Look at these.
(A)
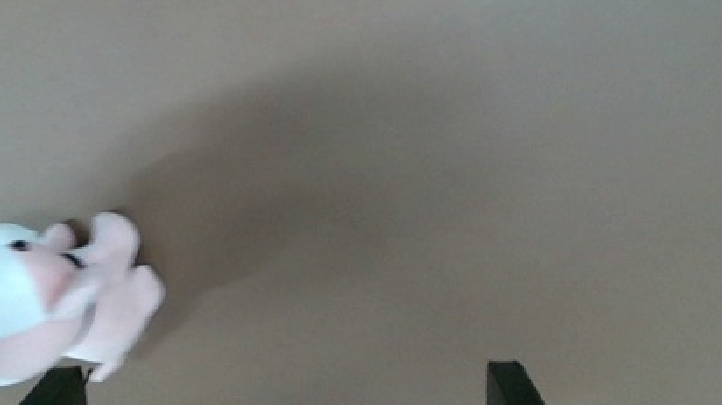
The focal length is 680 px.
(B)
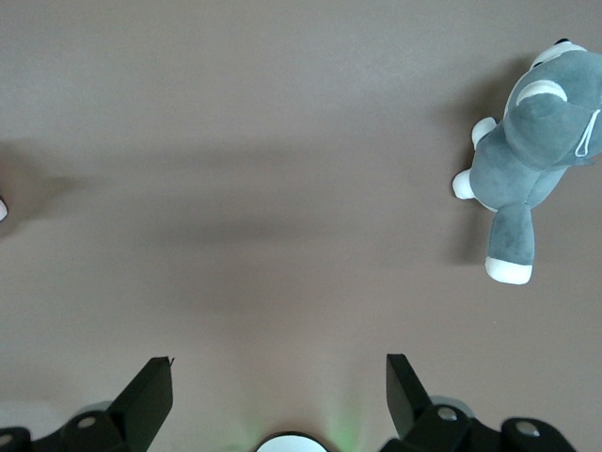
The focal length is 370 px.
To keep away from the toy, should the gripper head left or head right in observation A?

Right

